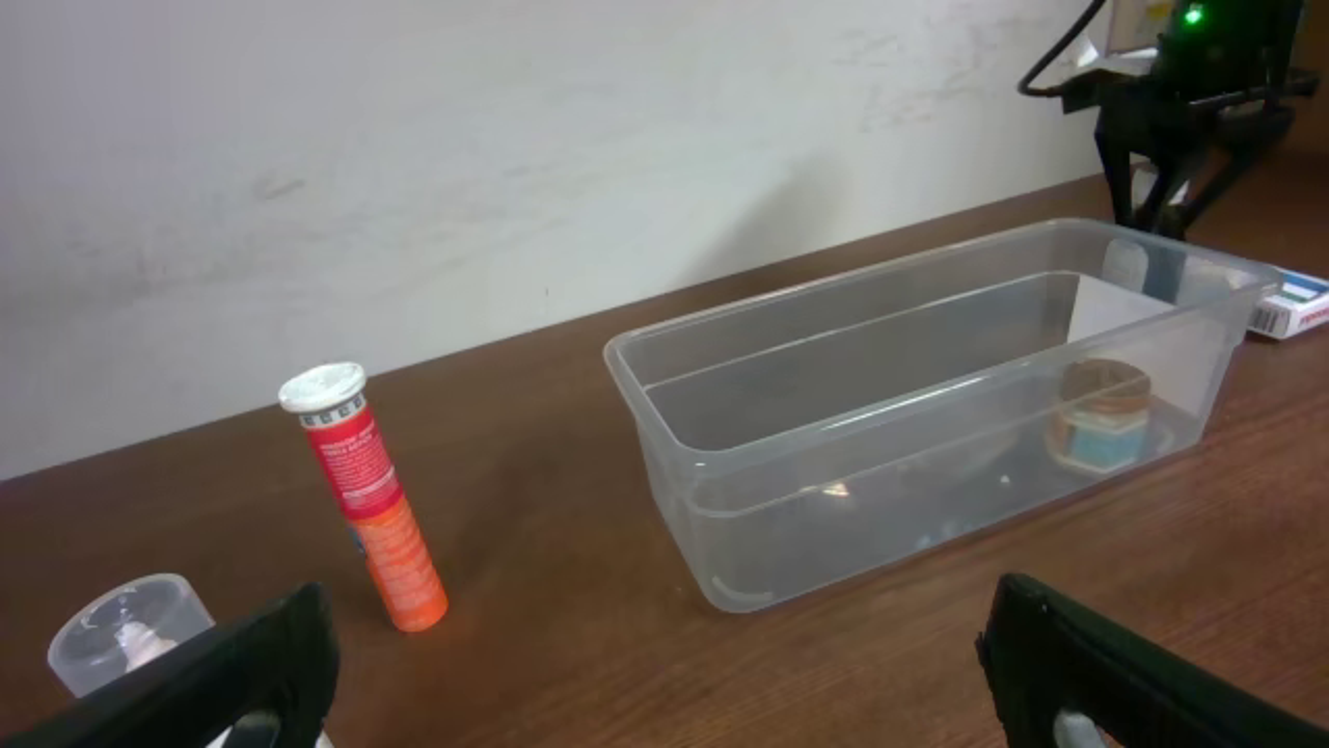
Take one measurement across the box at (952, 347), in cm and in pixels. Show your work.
Real size: about 15.7 cm
Edge pixels: (921, 254), (1008, 516)
Size in the image = sqrt((1008 - 921)^2 + (516 - 254)^2) = 276 px
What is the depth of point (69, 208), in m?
0.492
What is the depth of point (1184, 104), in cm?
38.9
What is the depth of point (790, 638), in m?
0.299
